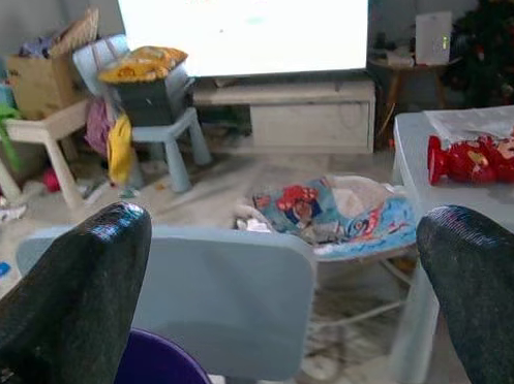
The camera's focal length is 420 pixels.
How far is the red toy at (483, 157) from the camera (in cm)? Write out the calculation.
True size ≈ 8.8 cm
Endpoints: (483, 136), (485, 183)
Size in pixels = sqrt((485 - 483)^2 + (183 - 136)^2) = 47 px
Depth = focal length * true size / size in pixels = 420 * 8.8 / 47 = 78.6 cm
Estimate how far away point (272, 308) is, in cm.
44.8
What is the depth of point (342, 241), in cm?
112.7
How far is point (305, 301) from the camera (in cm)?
43.4
